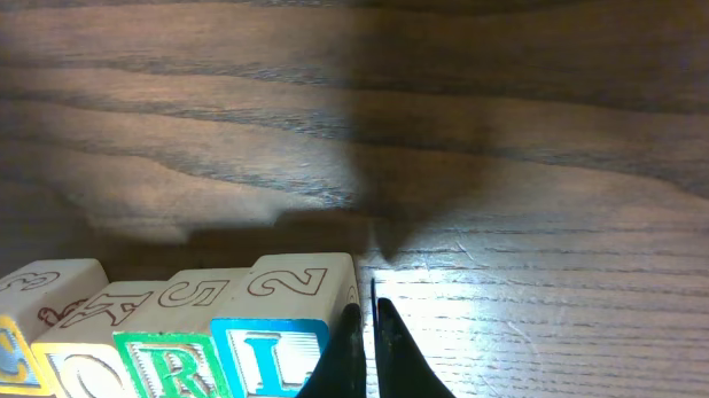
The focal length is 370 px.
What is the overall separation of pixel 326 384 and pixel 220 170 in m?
0.07

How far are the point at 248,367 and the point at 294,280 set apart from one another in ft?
0.08

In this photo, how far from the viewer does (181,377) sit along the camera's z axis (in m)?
0.10

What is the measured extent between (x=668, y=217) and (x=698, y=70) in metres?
0.03

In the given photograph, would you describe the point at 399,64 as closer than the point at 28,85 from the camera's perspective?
Yes

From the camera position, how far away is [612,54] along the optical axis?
8.0 centimetres

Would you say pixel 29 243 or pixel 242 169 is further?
pixel 29 243

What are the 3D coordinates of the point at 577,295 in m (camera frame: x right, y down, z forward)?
(0.061, 0.026, 0.101)

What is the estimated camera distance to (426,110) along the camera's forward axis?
0.09 meters

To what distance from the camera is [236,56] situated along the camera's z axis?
0.10m

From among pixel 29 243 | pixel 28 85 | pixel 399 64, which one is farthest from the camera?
pixel 29 243

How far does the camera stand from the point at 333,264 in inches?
4.09

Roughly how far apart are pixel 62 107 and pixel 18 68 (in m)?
0.02

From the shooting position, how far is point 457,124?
0.09 metres

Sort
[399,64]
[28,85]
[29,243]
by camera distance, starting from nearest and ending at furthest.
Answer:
1. [399,64]
2. [28,85]
3. [29,243]

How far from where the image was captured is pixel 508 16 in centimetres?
8.1

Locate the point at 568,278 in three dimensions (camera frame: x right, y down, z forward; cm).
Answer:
(5.8, 2.1, 10.0)

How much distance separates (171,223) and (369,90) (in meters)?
0.07

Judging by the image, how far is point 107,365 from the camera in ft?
0.33

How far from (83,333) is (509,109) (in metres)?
0.13

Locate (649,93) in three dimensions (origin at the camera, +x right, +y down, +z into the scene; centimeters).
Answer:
(6.6, -2.3, 8.1)

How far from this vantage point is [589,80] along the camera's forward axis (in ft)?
0.27

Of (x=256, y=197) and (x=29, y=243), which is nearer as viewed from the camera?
(x=256, y=197)
